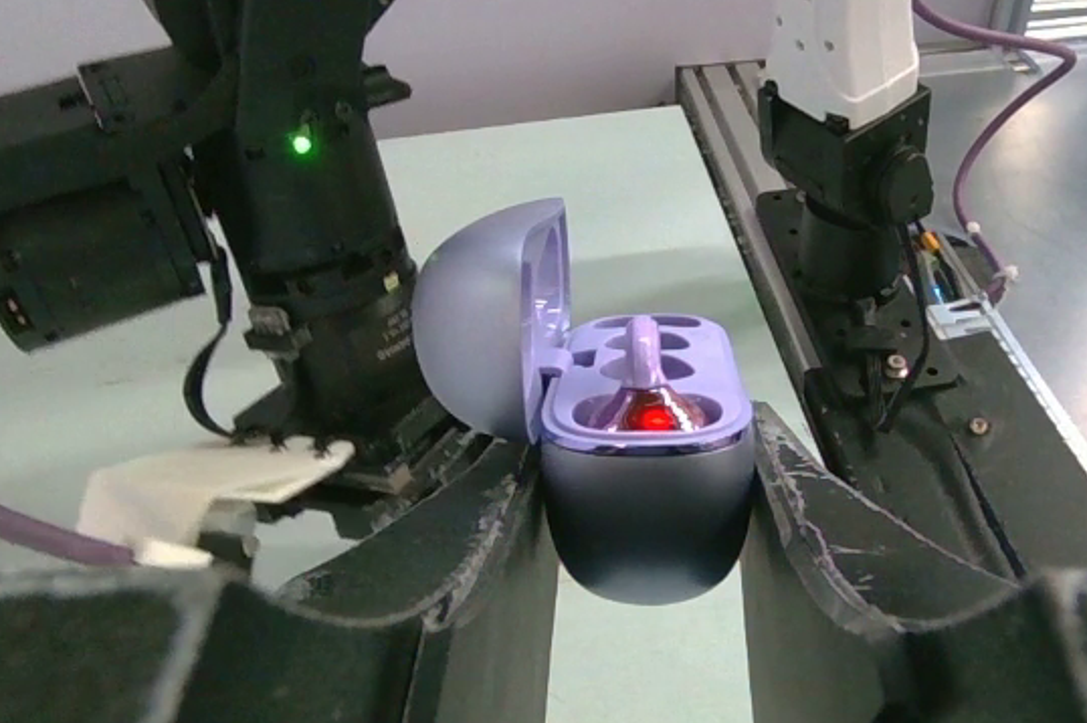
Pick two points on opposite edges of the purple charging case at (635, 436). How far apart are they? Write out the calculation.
True size ≈ 5.5 cm
Opposite edges: (472, 223), (732, 564)
Size in pixels = √((732 - 472)² + (564 - 223)²) = 429 px
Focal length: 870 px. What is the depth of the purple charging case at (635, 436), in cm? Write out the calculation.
Distance from the camera = focal length × true size / size in pixels = 870 × 5.5 / 429 = 11.2 cm
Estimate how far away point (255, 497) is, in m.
0.26
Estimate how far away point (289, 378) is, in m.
0.30
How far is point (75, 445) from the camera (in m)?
0.48
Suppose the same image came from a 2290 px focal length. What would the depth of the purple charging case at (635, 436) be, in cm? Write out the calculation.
Distance from the camera = focal length × true size / size in pixels = 2290 × 5.5 / 429 = 29.4 cm
